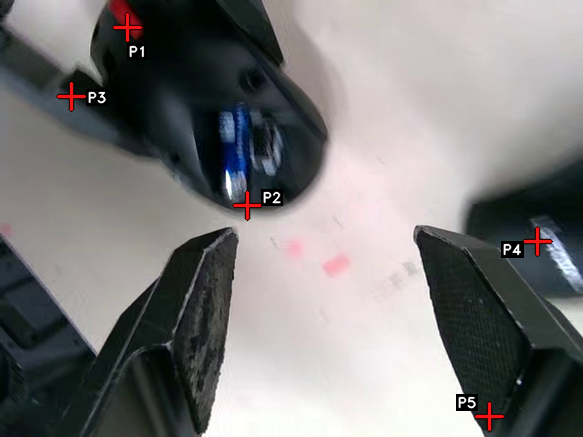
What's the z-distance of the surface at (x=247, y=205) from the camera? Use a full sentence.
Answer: In camera coordinates, the surface at (x=247, y=205) has a depth of 14.7 cm.
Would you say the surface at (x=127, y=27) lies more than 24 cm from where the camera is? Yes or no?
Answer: No.
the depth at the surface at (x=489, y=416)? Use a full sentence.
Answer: Judging by eye, the surface at (x=489, y=416) is 6.6 cm from the camera.
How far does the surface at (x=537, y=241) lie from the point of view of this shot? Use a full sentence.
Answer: In camera coordinates, the surface at (x=537, y=241) has a depth of 12.2 cm.
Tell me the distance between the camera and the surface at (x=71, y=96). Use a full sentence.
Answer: The surface at (x=71, y=96) lies at roughly 12.2 cm from the camera.
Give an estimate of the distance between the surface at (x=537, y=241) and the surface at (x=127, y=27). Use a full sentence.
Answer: The estimated distance from the surface at (x=127, y=27) to the surface at (x=537, y=241) is 16.3 cm.
